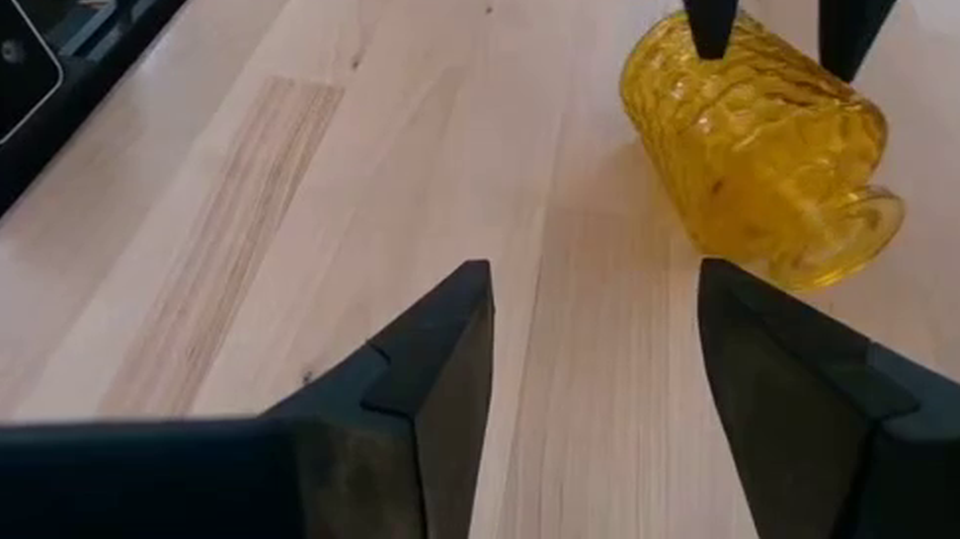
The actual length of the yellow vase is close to 4.3 inches.
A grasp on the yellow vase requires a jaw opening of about 2.8 inches.
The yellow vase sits 7.7 inches from the camera.
